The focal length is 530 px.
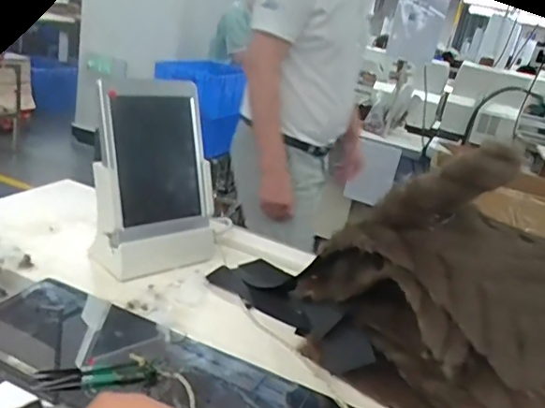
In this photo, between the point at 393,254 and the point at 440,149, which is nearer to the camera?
the point at 393,254

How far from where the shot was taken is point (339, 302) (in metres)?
0.592

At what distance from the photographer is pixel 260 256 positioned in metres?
0.838

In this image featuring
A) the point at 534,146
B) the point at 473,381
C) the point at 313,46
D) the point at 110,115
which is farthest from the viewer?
the point at 534,146

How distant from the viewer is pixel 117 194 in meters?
0.654

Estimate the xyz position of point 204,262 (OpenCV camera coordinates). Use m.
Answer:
(-0.097, 0.084, 0.760)

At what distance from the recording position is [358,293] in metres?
0.569

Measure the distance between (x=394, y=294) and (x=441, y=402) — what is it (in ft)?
0.365

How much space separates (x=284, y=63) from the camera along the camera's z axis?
50.21 inches

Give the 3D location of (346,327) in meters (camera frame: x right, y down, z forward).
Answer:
(0.080, 0.133, 0.576)

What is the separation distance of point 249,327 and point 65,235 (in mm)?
314

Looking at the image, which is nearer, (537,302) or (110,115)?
(537,302)

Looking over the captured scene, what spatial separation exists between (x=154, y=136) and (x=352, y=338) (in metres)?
0.352

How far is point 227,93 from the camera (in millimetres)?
2478

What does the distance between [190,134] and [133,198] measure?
0.430 ft

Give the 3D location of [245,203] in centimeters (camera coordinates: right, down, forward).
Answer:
(-7.5, -0.1, 149.8)

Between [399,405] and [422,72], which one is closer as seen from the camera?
[399,405]

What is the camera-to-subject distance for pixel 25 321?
53.6 cm

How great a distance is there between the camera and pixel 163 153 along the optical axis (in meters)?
0.708

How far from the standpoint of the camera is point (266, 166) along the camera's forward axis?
1328 mm

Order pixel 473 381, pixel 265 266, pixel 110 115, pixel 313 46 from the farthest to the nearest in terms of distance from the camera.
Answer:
pixel 313 46, pixel 265 266, pixel 110 115, pixel 473 381

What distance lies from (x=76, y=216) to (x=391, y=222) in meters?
0.474

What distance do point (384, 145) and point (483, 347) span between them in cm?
189.2
